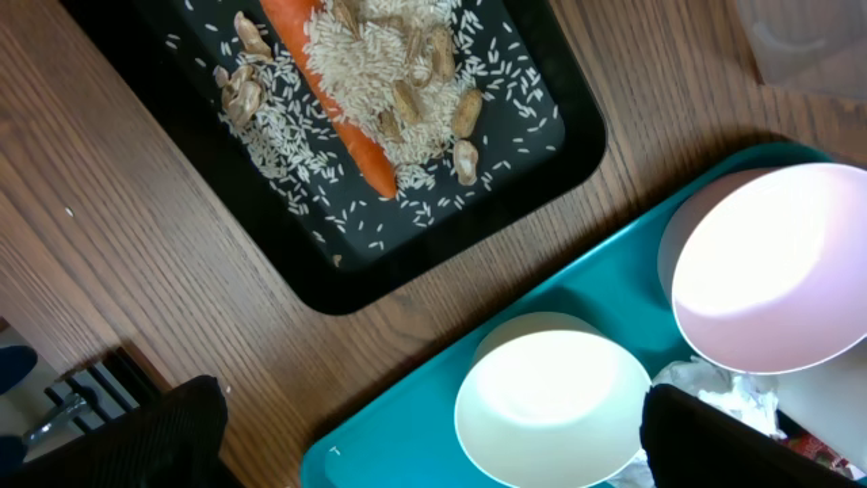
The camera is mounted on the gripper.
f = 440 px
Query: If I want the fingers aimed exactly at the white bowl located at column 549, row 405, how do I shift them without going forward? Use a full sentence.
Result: Centering the claw on the white bowl located at column 549, row 405 means moving it 8.1 cm right and 16.6 cm down.
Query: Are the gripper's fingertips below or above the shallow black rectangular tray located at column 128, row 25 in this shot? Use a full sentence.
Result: The gripper's fingertips appear below the shallow black rectangular tray located at column 128, row 25 in the shot.
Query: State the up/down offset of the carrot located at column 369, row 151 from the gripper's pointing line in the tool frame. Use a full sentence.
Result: To bring the jaws onto the carrot located at column 369, row 151 vertically in the wrist view, the gripper should travel 1.2 cm up.
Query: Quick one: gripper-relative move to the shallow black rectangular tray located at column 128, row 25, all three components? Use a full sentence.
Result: Along the gripper's own axes, the shallow black rectangular tray located at column 128, row 25 is offset from the fingertips by 16.4 cm left, 7.5 cm up and 19.0 cm forward.
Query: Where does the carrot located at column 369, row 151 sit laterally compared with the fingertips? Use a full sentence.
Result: The side-to-side move that centers the gripper on the carrot located at column 369, row 151 is 3.6 cm left.
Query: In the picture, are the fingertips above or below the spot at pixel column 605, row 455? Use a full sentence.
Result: In the picture, the fingertips are above the spot at pixel column 605, row 455.
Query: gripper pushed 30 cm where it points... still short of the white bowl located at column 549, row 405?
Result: no
